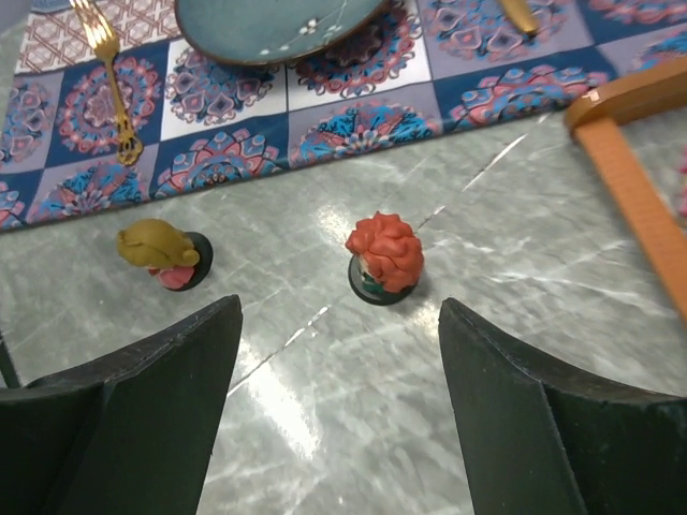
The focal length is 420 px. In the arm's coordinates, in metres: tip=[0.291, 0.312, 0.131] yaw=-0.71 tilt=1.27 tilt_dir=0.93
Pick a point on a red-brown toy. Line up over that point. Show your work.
Red-brown toy: at (388, 262)
Going straight down, the gripper lands at: (388, 358)
Error right in the image ≈ 0.009 m
Error up in the image ≈ 0.042 m
Image right, in the arm's axes = (cos(yaw), sin(yaw)) = (cos(-0.71), sin(-0.71)) = (0.758, -0.652)
Image up, in the arm's axes = (-sin(yaw), cos(yaw)) = (0.652, 0.758)
Move = error right × image right + error up × image up = 0.009 × (0.758, -0.652) + 0.042 × (0.652, 0.758) = (0.034, 0.026) m
Target = tip + move = (0.291, 0.312) + (0.034, 0.026) = (0.325, 0.338) m
Distance to move = √(0.034² + 0.026²) = 0.043 m
Lined up before the move (within 0.02 m)? 0.043 ≥ 0.02, so no
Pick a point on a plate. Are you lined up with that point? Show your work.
Plate: at (232, 31)
Going straight down, the gripper lands at: (388, 358)
Error right in the image ≈ -0.128 m
Error up in the image ≈ 0.282 m
Image right, in the arm's axes = (cos(yaw), sin(yaw)) = (cos(-0.71), sin(-0.71)) = (0.758, -0.652)
Image up, in the arm's axes = (-sin(yaw), cos(yaw)) = (0.652, 0.758)
Move = error right × image right + error up × image up = -0.128 × (0.758, -0.652) + 0.282 × (0.652, 0.758) = (0.087, 0.297) m
Target = tip + move = (0.291, 0.312) + (0.087, 0.297) = (0.378, 0.609) m
Distance to move = √(0.087² + 0.297²) = 0.309 m
Lined up (within 0.02 m)? 0.309 ≥ 0.02, so no
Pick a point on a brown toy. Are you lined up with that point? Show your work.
Brown toy: at (175, 256)
Going straight down, the gripper lands at: (388, 358)
Error right in the image ≈ -0.133 m
Error up in the image ≈ 0.063 m
Image right, in the arm's axes = (cos(yaw), sin(yaw)) = (cos(-0.71), sin(-0.71)) = (0.758, -0.652)
Image up, in the arm's axes = (-sin(yaw), cos(yaw)) = (0.652, 0.758)
Move = error right × image right + error up × image up = -0.133 × (0.758, -0.652) + 0.063 × (0.652, 0.758) = (-0.060, 0.134) m
Target = tip + move = (0.291, 0.312) + (-0.060, 0.134) = (0.231, 0.446) m
Distance to move = √((-0.060)² + 0.134²) = 0.147 m
Lined up (within 0.02 m)? 0.147 ≥ 0.02, so no
